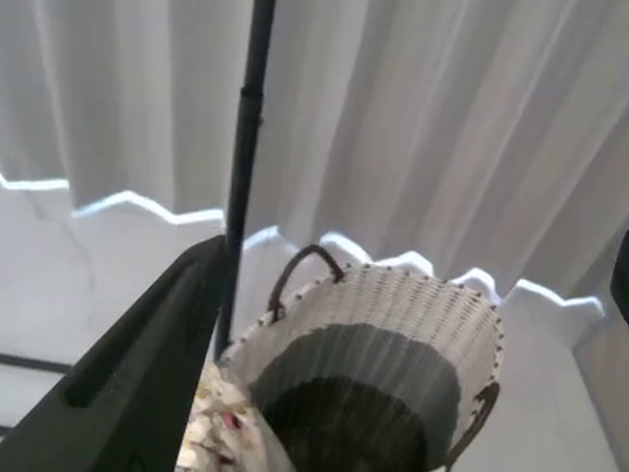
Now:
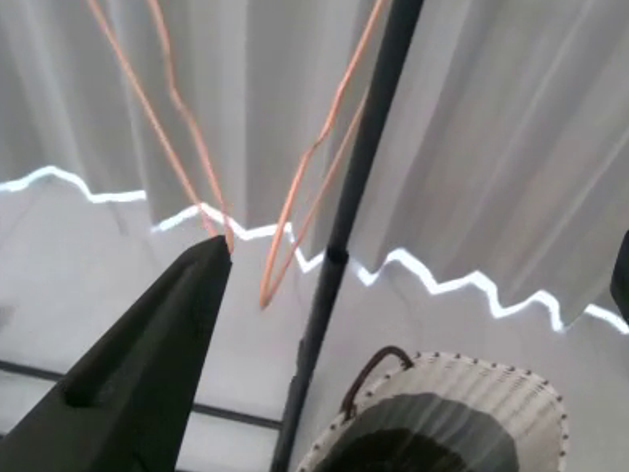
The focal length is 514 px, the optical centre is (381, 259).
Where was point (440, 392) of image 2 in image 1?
[376, 322]
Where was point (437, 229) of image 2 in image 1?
[367, 201]
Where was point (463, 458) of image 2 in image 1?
[406, 404]
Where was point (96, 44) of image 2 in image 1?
[15, 10]
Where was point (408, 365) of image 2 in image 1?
[338, 276]
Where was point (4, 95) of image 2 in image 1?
out of view
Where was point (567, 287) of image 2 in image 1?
[497, 261]
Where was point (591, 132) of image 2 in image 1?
[500, 84]
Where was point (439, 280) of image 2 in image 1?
[374, 261]
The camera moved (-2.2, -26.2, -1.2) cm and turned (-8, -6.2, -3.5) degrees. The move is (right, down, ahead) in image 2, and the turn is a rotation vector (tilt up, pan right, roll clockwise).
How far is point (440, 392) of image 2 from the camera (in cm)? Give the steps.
Match in image 1: (376, 322)
Lens distortion: small
Without the rotation = (376, 322) rotated by (8, 6.2, 3.5) degrees = (430, 251)
Parallax in y = 251 − 392 = -141 px
Pixels from centre = 251 − 259 = -8 px
Depth = (focal length × move down − pixels from centre × move ahead) / parallax = (514 × (-26.2) − (-8) × (-1.2)) / (-141) = (-13466.8 − 9.6) / (-141) = -13476.4 / (-141) = 95.6 cm
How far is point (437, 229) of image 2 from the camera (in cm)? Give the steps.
Match in image 1: (367, 201)
Lens distortion: small
Without the rotation = (367, 201) rotated by (8, 6.2, 3.5) degrees = (429, 127)
Parallax in y = 127 − 229 = -102 px
Pixels from centre = 127 − 259 = -132 px
Depth = (focal length × move down − pixels from centre × move ahead) / parallax = (514 × (-26.2) − (-132) × (-1.2)) / (-102) = (-13466.8 − 158.4) / (-102) = -13625.2 / (-102) = 133.6 cm
